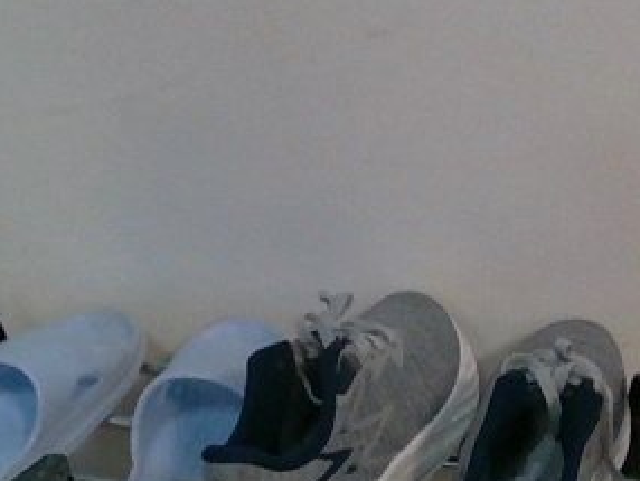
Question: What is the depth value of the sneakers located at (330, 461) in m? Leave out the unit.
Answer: 0.450

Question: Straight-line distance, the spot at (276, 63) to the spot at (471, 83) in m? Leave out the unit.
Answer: 0.126

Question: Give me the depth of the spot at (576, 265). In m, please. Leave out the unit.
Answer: 0.588

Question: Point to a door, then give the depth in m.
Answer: not in frame

